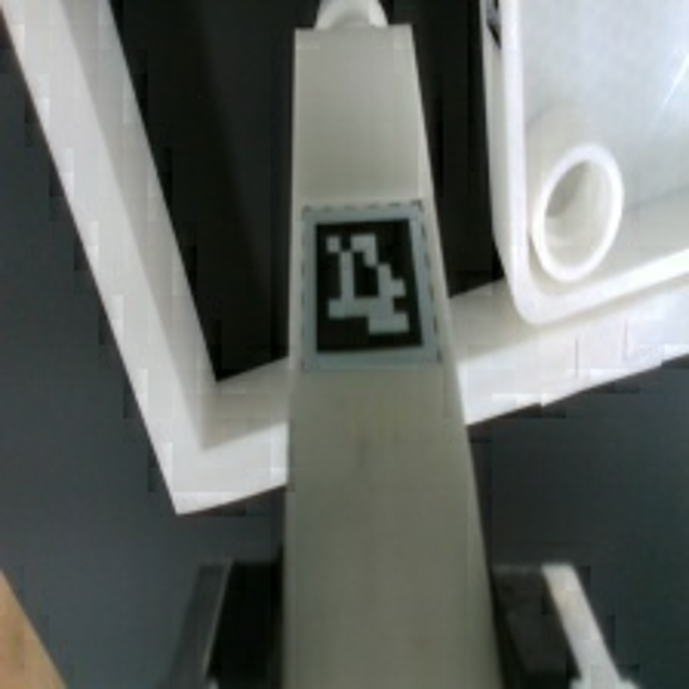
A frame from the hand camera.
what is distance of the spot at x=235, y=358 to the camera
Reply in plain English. I'd say 24.5 cm.
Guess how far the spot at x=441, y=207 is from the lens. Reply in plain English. Maybe 21.9 cm.
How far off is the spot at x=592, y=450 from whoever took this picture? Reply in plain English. Maybe 26.4 cm.
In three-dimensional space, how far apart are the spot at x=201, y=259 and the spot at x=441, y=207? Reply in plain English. approx 11.2 cm
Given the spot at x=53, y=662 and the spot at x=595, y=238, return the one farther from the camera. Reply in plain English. I think the spot at x=53, y=662.
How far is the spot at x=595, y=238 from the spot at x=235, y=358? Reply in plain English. It comes to 16.6 cm.
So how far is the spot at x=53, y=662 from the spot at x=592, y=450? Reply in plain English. About 34.2 cm apart.
